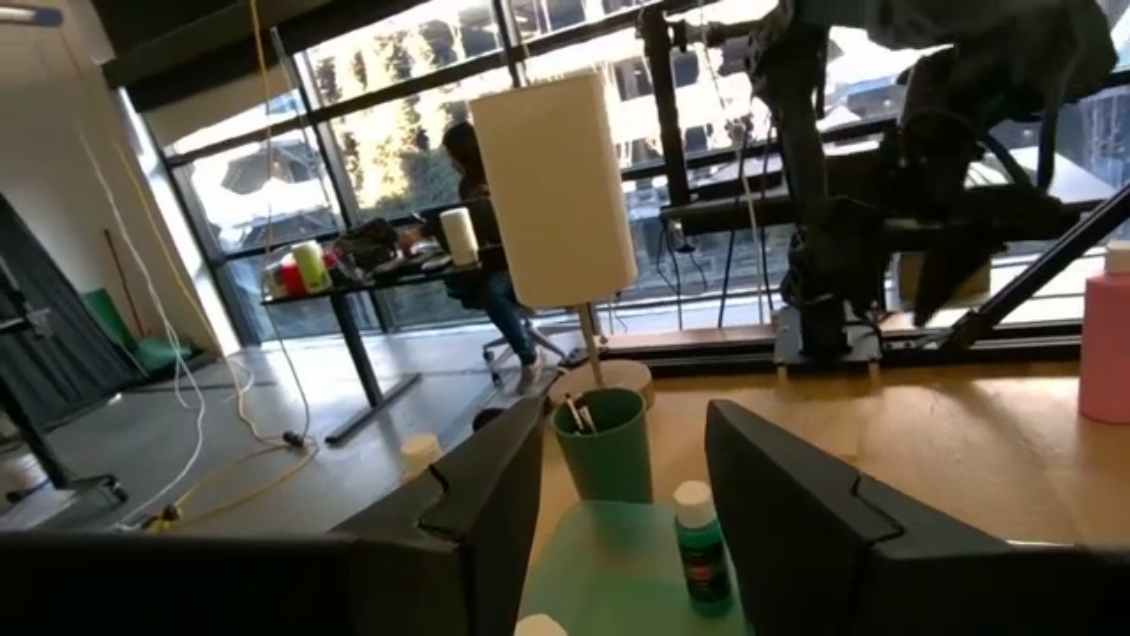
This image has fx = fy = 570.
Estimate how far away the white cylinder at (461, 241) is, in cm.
223.9
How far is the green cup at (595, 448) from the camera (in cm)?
49.5
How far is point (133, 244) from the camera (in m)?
4.219
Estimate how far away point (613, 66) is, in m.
3.146
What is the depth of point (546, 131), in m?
0.607
